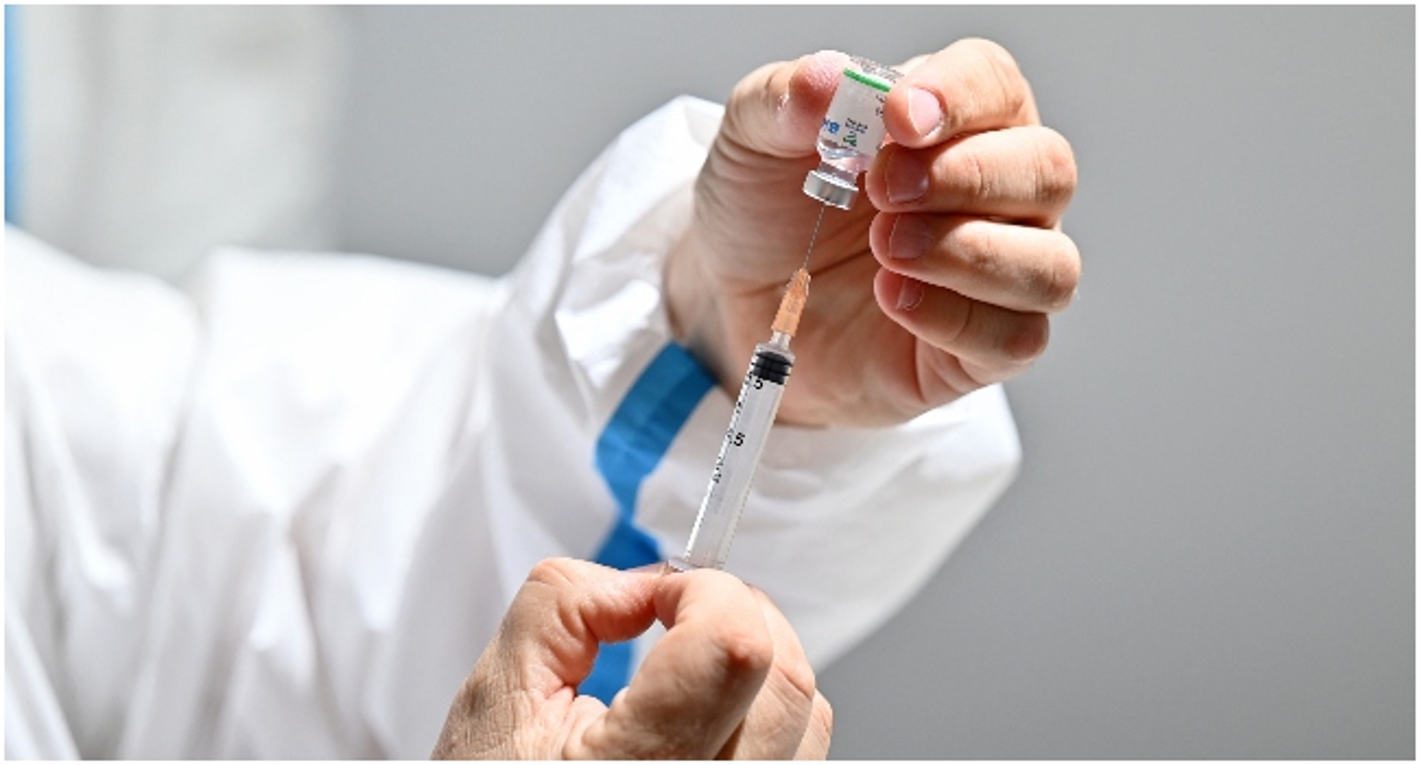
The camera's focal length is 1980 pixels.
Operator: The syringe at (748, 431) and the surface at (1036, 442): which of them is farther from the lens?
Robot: The surface at (1036, 442).
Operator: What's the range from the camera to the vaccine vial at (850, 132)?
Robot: 466 mm.
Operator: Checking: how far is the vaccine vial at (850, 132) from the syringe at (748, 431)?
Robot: 77 mm.
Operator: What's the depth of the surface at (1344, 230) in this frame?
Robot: 668 mm.
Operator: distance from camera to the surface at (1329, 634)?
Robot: 717 mm.
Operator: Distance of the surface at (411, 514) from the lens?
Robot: 619 mm.
